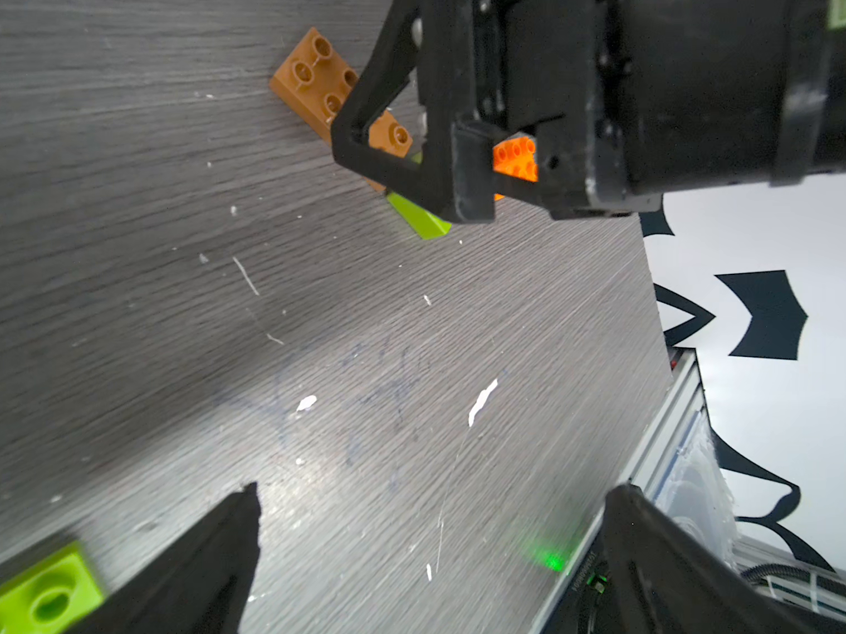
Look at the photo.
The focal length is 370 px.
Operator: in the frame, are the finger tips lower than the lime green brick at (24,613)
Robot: No
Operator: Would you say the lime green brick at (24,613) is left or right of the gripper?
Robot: Left
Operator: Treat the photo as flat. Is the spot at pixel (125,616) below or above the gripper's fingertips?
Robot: Below
